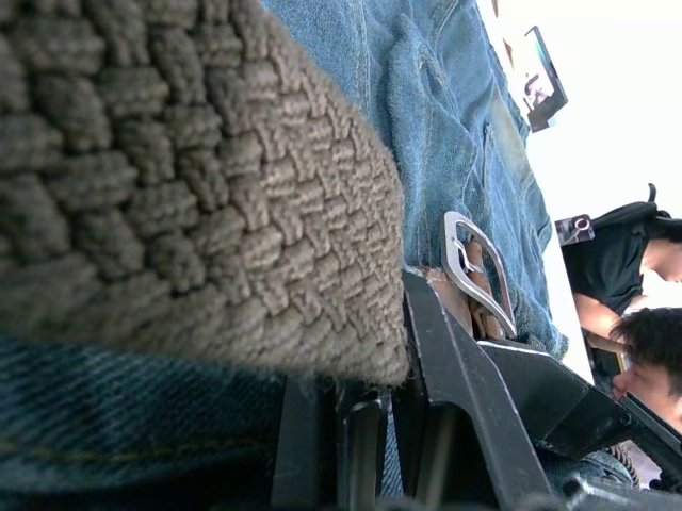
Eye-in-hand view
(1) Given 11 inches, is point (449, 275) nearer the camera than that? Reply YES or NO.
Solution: YES
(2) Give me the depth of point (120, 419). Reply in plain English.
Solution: Around 2.4 inches.
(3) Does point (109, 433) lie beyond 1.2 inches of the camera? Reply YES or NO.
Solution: YES
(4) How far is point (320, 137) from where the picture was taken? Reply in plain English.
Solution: Somewhere near 2.3 inches.
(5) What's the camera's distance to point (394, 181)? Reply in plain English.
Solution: About 2.8 inches.
